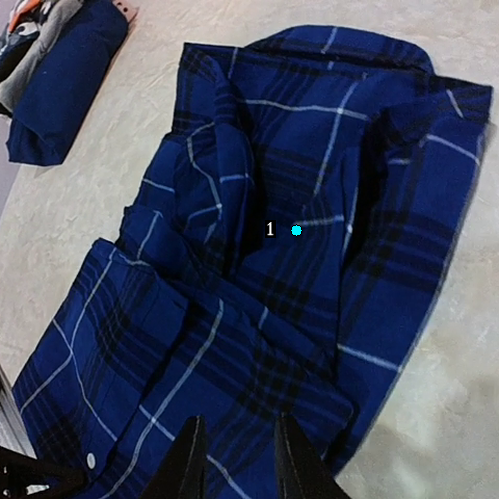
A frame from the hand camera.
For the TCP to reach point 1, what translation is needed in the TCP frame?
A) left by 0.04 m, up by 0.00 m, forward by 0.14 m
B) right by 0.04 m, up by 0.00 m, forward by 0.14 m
B)
